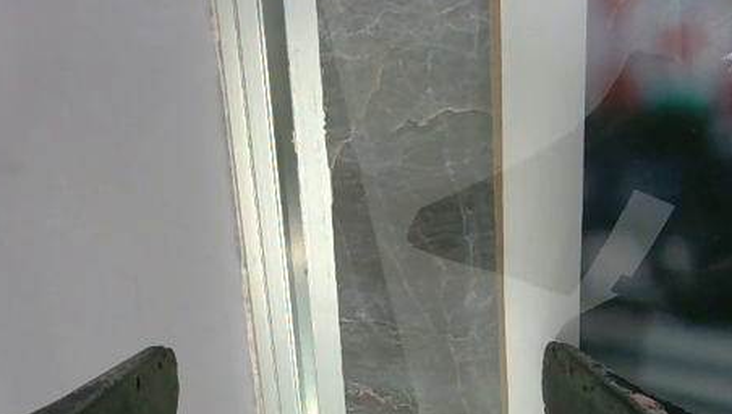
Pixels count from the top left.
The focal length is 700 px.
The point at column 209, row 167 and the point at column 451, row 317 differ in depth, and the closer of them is the point at column 451, row 317.
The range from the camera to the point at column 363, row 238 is 177 mm.
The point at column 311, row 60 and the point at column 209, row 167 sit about 93 mm from each other.
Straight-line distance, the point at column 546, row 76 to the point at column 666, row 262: 43 mm.
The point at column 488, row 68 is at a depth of 146 mm.
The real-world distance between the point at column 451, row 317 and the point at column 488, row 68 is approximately 59 mm.
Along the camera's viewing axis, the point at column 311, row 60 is 180 mm out.
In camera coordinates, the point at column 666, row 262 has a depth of 132 mm.
